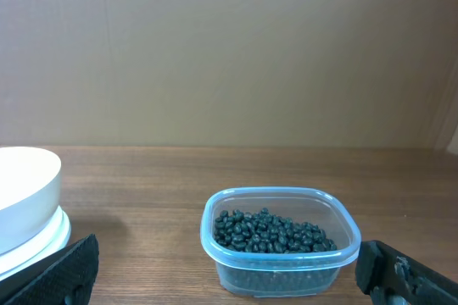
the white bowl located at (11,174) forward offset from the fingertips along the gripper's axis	9.6 inches
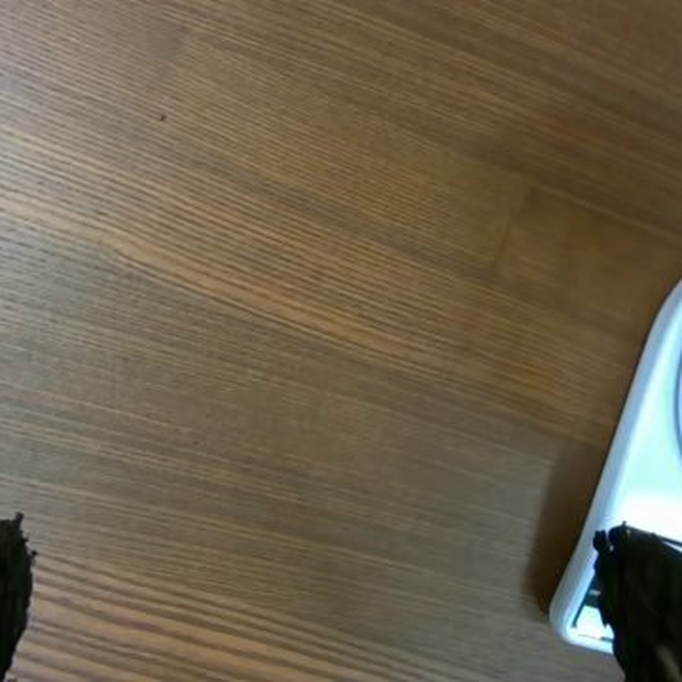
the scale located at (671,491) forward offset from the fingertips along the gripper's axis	5.8 inches
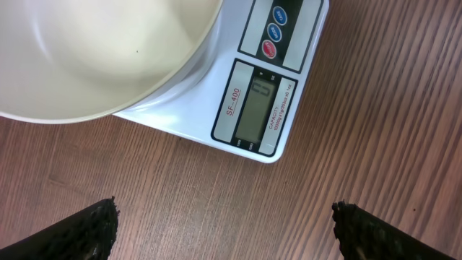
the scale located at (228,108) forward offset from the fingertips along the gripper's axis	4.2 inches
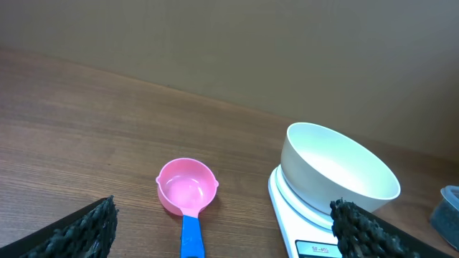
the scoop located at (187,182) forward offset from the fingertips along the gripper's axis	7.4 inches
